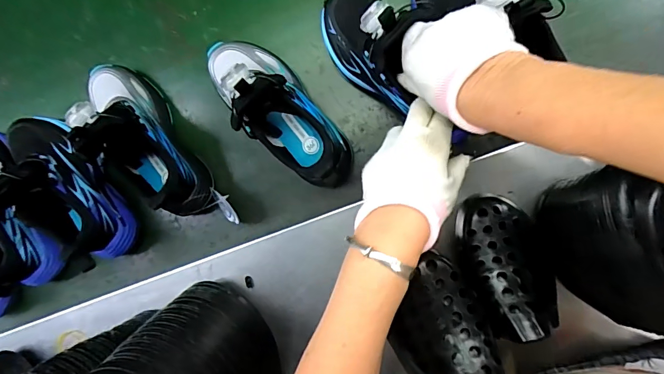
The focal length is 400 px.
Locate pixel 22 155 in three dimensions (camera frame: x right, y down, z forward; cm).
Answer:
(-37.3, -3.8, 47.9)

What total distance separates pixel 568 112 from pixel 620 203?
0.11 meters

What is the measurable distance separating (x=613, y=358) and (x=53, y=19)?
772 mm

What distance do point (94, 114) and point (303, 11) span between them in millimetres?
262

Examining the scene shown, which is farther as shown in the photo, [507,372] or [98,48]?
[98,48]

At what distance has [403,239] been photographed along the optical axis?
287 millimetres

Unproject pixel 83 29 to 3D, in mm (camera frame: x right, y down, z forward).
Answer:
(-327, -206, 522)

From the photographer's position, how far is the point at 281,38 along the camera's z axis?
490mm

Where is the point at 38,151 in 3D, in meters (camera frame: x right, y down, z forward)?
(-0.350, -0.043, 0.475)

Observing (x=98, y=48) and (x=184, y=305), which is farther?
(x=98, y=48)

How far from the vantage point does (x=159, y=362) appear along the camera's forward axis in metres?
0.32

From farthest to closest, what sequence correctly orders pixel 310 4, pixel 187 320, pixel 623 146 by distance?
pixel 310 4 → pixel 187 320 → pixel 623 146

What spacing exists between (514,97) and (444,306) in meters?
0.17

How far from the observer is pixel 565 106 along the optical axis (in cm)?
23.6

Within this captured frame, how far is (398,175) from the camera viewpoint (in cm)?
31.9

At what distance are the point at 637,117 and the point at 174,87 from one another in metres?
0.48

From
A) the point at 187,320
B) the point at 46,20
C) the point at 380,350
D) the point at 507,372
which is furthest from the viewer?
the point at 46,20

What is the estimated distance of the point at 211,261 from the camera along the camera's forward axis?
0.48 meters

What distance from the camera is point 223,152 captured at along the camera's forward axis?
20.06 inches

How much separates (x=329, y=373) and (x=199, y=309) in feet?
0.66

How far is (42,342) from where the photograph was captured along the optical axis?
54.0 centimetres

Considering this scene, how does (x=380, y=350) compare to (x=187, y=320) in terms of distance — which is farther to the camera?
(x=187, y=320)

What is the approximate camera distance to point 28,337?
1.764ft
